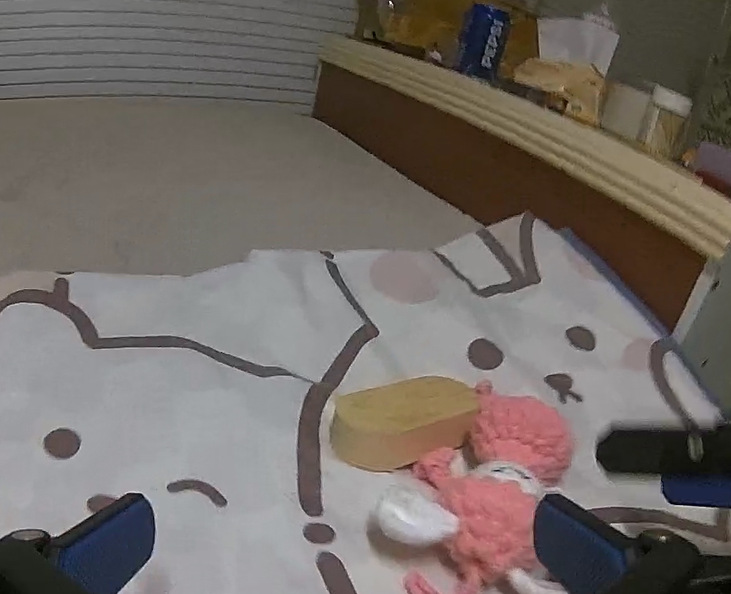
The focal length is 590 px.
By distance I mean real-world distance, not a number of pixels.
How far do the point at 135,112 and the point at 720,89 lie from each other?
148.0 cm

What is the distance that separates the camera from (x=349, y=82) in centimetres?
87.7

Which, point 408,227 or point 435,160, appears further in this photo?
point 435,160

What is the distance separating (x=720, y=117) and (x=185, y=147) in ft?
4.64

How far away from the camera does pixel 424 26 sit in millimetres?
785

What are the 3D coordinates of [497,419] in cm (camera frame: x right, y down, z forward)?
(6.8, 6.2, 29.3)

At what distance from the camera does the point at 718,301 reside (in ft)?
1.34

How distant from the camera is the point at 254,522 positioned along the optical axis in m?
0.25

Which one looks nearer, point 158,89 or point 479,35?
point 479,35

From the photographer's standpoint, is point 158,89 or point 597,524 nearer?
point 597,524

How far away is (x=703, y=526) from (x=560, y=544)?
0.799ft

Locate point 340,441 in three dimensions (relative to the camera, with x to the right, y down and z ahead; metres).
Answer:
(-0.012, 0.073, 0.291)

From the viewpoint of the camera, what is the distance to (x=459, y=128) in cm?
64.8

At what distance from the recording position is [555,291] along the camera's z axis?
447 millimetres

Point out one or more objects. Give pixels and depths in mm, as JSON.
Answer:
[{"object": "bed", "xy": [96, 167], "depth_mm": 590}, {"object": "tan oval block", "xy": [402, 430], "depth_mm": 288}, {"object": "cat-print sheet", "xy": [159, 387], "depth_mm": 308}, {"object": "headboard ledge", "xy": [544, 136], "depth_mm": 533}]

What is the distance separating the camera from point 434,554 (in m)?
0.25

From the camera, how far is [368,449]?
0.29 metres

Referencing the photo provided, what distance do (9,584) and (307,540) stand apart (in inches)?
7.47
